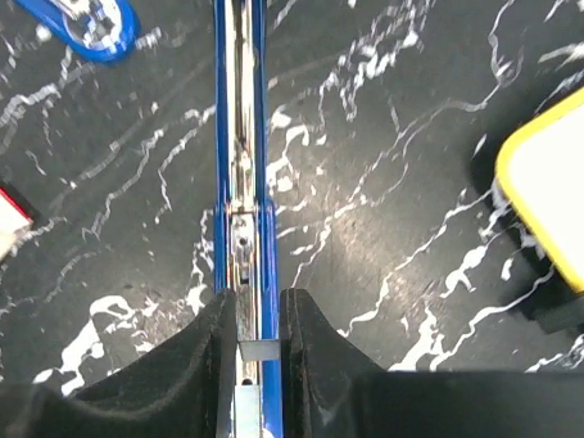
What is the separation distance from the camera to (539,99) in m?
0.275

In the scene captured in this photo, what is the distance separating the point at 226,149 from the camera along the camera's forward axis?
0.243 metres

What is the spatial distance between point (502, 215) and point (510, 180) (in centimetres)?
3.6

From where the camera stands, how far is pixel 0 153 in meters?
0.264

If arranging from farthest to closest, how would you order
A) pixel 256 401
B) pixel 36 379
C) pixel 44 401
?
1. pixel 36 379
2. pixel 256 401
3. pixel 44 401

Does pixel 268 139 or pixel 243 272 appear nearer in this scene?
pixel 243 272

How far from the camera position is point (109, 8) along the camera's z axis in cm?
25.5

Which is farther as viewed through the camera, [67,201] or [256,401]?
[67,201]

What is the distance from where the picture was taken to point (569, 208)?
0.238 m

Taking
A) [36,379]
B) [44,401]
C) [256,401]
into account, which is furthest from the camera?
[36,379]

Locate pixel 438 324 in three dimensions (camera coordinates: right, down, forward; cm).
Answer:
(8.0, 5.7, 27.3)

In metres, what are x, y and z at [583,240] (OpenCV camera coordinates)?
(0.139, 0.010, 0.240)

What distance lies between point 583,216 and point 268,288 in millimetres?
154

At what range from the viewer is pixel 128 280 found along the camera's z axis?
0.874 feet

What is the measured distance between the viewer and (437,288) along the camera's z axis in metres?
0.273

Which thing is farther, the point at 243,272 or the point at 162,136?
the point at 162,136

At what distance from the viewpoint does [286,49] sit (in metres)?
0.270

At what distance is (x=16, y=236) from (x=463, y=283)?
236 millimetres

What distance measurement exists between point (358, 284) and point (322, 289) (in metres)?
0.020

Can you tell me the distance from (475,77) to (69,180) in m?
0.223

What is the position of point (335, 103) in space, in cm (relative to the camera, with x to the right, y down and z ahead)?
(2.3, -6.1, 27.1)

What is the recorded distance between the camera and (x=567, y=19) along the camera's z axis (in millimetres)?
276

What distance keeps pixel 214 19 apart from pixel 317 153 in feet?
0.272
